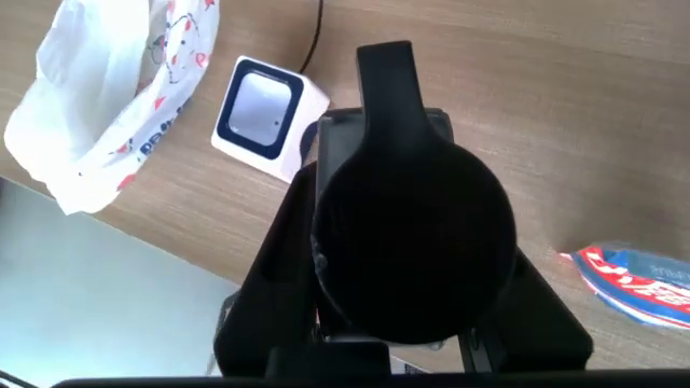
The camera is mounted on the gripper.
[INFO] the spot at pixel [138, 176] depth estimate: 0.46 m.
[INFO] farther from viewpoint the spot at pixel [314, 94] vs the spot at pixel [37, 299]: The spot at pixel [37, 299].
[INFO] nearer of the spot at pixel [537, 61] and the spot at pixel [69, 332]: The spot at pixel [537, 61].
